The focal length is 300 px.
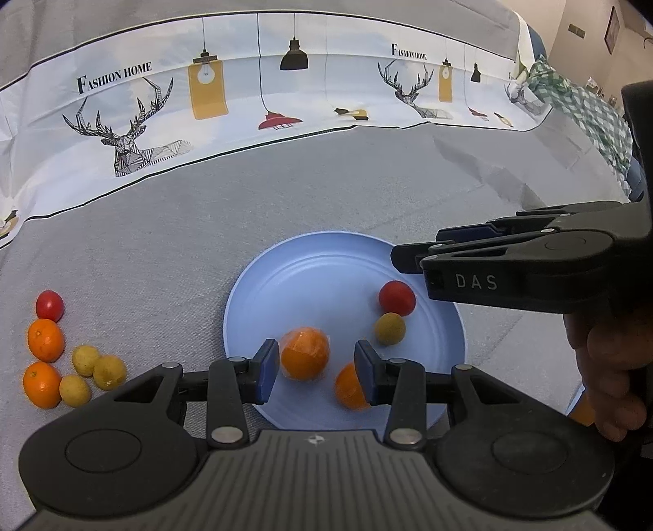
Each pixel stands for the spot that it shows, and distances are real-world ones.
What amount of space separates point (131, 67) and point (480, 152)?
66.9 centimetres

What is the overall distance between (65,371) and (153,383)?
20.0cm

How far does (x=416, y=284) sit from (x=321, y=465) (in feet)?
0.83

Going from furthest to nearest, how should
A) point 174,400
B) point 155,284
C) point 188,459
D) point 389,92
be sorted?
point 389,92 > point 155,284 > point 174,400 > point 188,459

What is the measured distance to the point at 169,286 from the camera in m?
0.26

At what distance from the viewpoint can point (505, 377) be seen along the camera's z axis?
0.25 meters

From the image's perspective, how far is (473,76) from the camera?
2.257 feet

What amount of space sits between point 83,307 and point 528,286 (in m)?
0.32

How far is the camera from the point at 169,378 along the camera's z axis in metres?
0.08

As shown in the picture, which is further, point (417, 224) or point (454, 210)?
point (454, 210)

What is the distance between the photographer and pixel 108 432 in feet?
0.17

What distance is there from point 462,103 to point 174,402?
957mm

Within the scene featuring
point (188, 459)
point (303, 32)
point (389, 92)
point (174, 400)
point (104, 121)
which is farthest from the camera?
point (389, 92)

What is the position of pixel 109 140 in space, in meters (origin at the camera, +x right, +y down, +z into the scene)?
(-0.337, -0.216, 0.370)

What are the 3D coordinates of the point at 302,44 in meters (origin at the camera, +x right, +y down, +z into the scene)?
(-0.031, -0.433, 0.452)

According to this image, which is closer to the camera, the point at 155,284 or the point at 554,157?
the point at 155,284

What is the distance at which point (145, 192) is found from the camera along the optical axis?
32.7 centimetres

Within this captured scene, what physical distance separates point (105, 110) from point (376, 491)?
0.55m

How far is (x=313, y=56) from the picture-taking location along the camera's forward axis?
0.48 m

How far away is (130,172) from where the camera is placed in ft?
1.14

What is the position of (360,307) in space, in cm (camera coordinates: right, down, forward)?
(3.7, 2.9, 27.0)

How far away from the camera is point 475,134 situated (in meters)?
0.60

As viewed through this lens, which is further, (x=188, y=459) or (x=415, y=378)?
(x=415, y=378)
